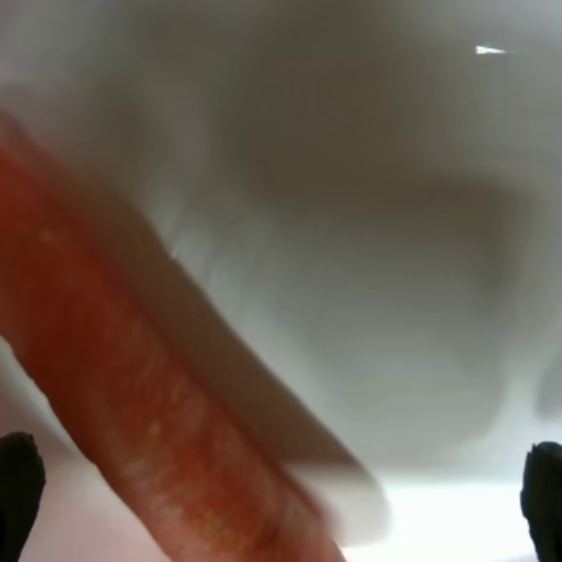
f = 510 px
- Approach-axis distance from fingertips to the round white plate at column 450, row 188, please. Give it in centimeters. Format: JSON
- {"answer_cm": 1.0}
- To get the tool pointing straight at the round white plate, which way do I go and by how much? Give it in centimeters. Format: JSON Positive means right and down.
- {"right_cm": 2.8, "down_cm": -5.0}
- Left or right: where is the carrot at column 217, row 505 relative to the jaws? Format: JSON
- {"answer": "left"}
